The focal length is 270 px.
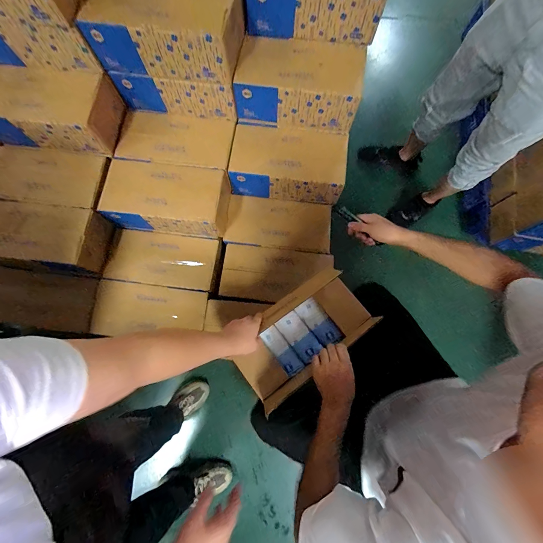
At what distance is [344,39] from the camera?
0.697 m

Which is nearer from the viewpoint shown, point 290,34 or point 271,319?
point 271,319

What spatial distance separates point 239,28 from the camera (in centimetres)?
68.0

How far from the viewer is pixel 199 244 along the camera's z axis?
2.747 feet

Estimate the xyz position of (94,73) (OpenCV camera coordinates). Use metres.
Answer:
(-0.440, -0.491, 0.677)

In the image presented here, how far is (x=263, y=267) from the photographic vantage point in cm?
81.6

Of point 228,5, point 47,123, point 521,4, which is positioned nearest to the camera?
point 521,4

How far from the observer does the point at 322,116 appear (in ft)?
2.434

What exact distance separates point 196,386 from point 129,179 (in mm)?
762

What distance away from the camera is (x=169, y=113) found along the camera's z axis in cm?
79.0

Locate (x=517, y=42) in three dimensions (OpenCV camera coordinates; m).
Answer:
(0.497, -0.462, 0.550)

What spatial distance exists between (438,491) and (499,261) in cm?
45.6

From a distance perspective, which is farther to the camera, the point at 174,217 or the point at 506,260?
the point at 174,217

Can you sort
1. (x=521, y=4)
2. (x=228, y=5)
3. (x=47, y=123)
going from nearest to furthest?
(x=521, y=4), (x=228, y=5), (x=47, y=123)

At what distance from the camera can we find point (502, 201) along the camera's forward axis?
1.008 meters

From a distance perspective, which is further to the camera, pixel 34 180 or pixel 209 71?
pixel 34 180

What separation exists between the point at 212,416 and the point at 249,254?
28.64 inches

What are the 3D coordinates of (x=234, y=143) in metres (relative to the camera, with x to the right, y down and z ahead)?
(-0.109, -0.382, 0.811)

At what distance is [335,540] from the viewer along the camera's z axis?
38.2 centimetres

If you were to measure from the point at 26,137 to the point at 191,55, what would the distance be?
0.490m

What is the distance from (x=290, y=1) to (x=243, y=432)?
1.365 metres

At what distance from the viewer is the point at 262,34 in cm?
69.4

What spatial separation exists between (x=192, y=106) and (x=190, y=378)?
939 millimetres
